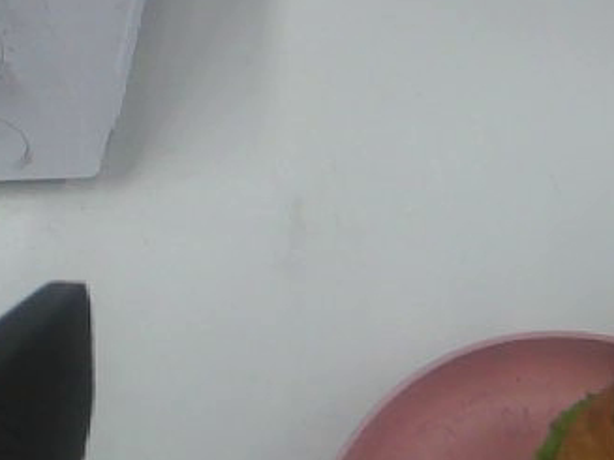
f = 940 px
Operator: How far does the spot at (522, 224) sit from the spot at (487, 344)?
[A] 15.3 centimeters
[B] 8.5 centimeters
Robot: B
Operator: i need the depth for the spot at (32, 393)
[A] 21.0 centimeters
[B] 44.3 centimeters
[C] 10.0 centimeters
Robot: C
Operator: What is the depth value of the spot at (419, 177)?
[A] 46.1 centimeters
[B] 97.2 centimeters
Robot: A
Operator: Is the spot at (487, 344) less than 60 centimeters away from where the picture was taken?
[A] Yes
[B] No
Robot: A
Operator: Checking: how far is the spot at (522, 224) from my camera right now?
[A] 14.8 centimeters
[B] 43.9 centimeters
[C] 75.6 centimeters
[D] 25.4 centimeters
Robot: B
